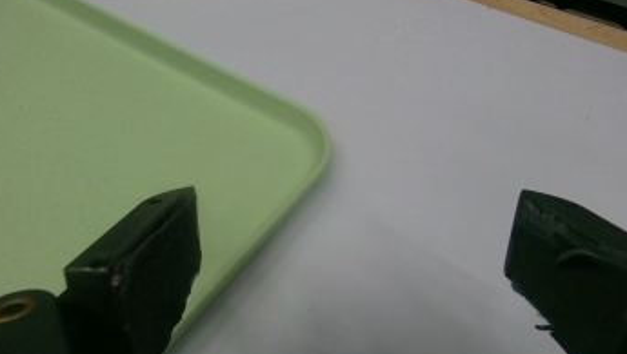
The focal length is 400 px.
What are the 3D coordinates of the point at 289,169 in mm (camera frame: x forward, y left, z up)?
(195, 12, 3)

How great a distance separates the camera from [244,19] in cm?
29.4

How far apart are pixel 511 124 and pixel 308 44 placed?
142 millimetres

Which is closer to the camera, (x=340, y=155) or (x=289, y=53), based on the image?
(x=340, y=155)

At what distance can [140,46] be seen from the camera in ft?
0.813

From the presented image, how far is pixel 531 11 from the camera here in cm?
38.8

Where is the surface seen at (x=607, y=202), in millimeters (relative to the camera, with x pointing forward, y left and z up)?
(201, -151, -13)

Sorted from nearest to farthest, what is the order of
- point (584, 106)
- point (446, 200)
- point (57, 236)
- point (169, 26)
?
point (57, 236), point (446, 200), point (584, 106), point (169, 26)

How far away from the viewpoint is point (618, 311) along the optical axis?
0.063 metres

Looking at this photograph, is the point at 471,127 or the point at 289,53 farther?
the point at 289,53

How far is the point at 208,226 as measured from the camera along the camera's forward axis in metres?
0.170

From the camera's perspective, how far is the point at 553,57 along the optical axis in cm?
29.4

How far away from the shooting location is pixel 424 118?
23.4cm

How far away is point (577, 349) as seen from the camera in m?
0.072

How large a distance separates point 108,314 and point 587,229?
8.4cm

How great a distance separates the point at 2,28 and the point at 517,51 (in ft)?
1.159

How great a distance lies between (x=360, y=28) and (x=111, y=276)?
0.908 ft

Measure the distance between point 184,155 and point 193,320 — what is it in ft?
0.283

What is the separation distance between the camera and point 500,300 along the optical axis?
0.523ft

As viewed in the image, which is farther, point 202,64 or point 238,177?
point 202,64

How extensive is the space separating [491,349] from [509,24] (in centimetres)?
27.5

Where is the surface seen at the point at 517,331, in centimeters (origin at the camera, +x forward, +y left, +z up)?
(15.1, -7.9, -6.0)

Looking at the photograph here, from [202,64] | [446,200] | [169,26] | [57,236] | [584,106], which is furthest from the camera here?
[169,26]
